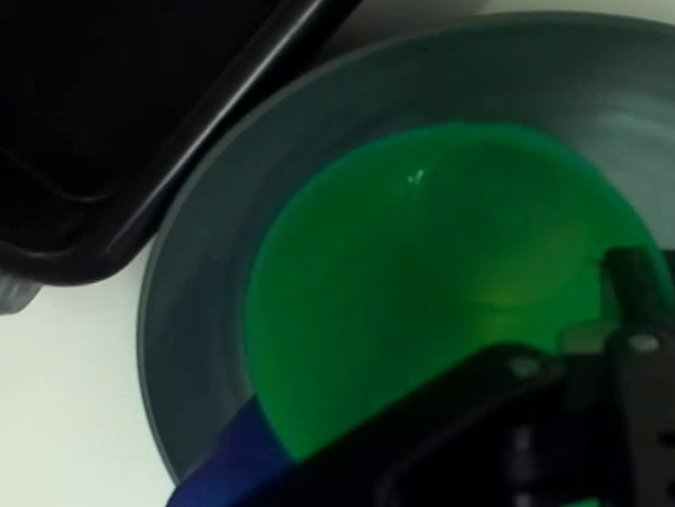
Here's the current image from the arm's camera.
How far apart are the surface at <474, 333> and the surface at <89, 263> in real space, point to point? 13.3cm
Guess how far the surface at <237, 42> is from the lens. 25.2cm
depth from camera for the surface at <474, 333> 19.1cm
I need the actual distance from the surface at <556, 86> to the surface at <156, 478>, not the on-screen one. 22.7cm
How far does the surface at <237, 42> sit from the surface at <485, 406>? 16.9cm
Which object, the surface at <21, 52> or the surface at <156, 478>, has more distance to the camera? The surface at <156, 478>
Where along the depth axis is the surface at <556, 86>, counting from the camera? 22.6cm
Need depth of the surface at <485, 406> from the camera. 11.1cm
